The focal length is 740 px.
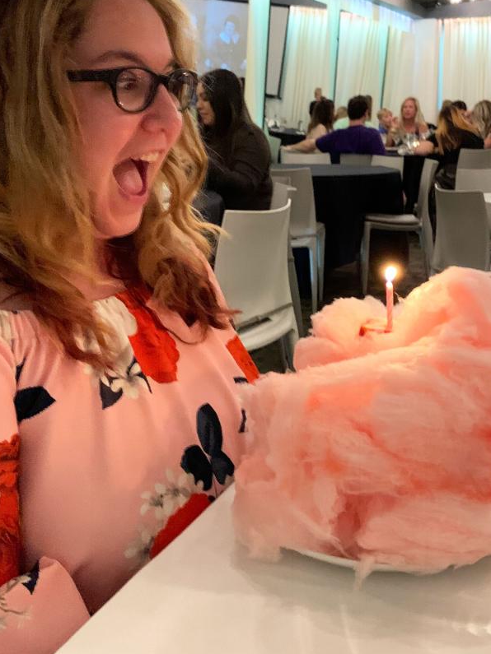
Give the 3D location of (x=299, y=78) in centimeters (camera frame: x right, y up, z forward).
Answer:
(83, 382, 1112)

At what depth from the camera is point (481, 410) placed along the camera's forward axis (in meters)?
0.65

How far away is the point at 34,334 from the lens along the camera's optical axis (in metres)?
0.94

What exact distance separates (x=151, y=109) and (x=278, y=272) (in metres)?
1.94

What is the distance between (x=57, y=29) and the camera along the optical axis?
1015 mm

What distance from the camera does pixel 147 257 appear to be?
120 cm

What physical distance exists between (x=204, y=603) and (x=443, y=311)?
1.14ft

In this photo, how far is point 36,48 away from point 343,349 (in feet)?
1.93

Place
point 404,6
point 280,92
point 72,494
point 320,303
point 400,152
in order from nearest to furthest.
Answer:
point 72,494 → point 320,303 → point 400,152 → point 280,92 → point 404,6

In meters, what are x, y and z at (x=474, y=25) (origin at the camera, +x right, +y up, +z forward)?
(4.92, 6.50, 15.28)

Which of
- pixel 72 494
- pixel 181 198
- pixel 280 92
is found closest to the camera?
pixel 72 494

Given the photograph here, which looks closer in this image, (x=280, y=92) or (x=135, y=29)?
(x=135, y=29)

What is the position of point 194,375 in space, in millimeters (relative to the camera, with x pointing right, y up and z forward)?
(-73, -70, 1107)

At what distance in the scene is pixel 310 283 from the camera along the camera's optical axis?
18.4 feet

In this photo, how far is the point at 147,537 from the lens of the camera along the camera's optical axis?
3.15 ft

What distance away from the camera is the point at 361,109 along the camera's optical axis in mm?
7863

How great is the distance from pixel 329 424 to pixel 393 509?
9cm

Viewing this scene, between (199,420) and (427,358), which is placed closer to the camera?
(427,358)

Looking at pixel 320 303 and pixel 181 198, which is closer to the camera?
pixel 181 198

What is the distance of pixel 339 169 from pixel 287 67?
535cm

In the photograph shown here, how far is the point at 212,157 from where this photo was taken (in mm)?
4216

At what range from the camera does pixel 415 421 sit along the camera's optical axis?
25.0 inches

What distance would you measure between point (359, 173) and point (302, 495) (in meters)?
5.32
